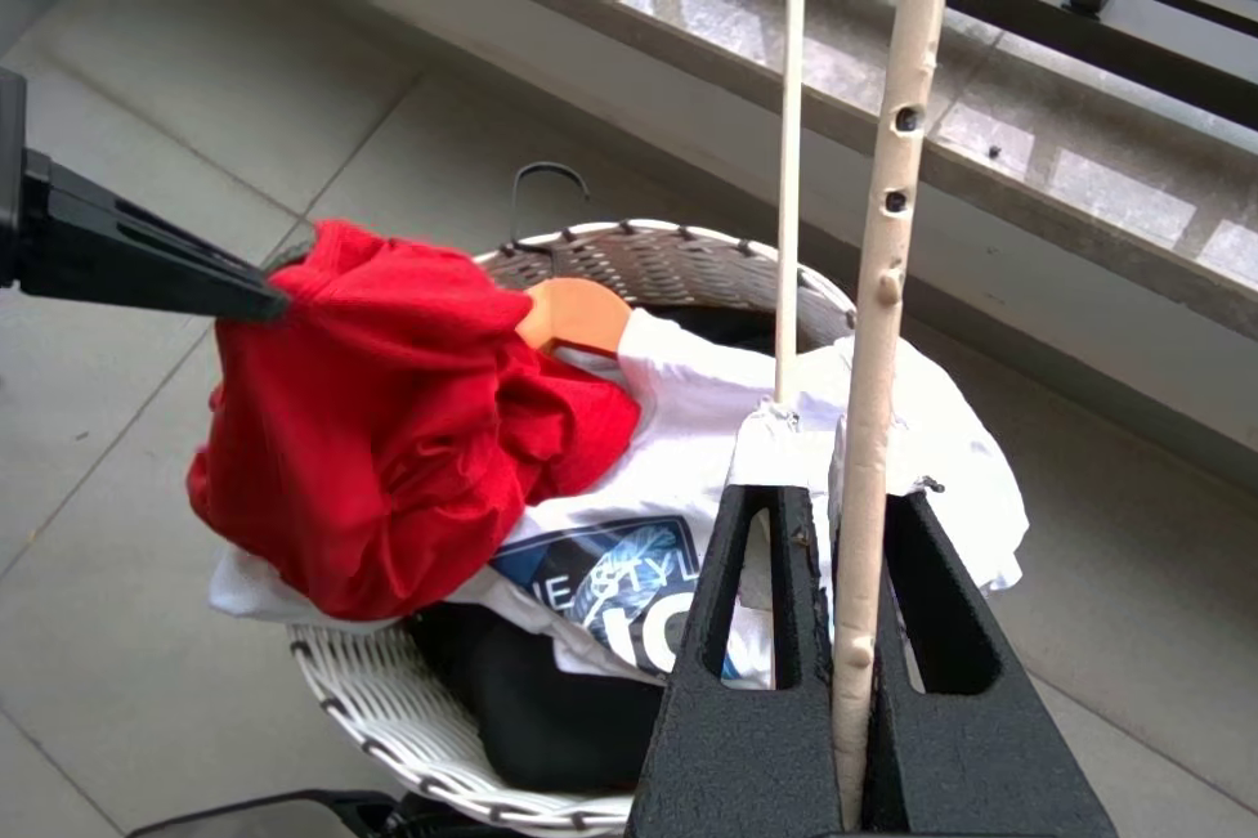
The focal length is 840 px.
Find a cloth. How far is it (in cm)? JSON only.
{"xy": [401, 426], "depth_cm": 39.1}
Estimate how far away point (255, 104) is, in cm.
104.6
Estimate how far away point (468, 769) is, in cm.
45.5
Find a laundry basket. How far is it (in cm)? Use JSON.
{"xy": [675, 265], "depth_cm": 52.2}
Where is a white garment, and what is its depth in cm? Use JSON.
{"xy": [601, 551], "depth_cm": 44.2}
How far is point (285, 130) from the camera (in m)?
1.026
